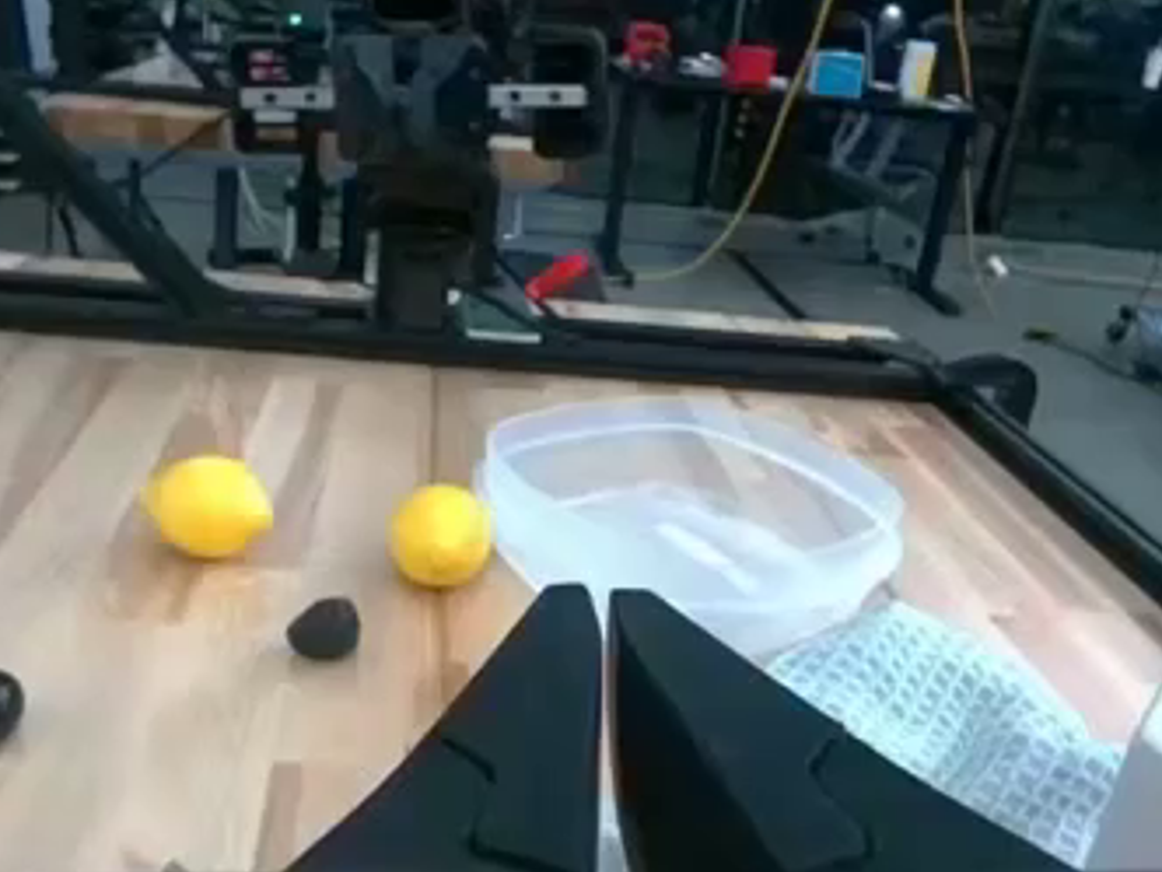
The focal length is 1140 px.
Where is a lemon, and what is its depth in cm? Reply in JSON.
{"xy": [442, 520], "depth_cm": 47.0}
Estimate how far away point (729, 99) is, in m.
4.400
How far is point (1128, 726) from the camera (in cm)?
44.6
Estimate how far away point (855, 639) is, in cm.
37.8
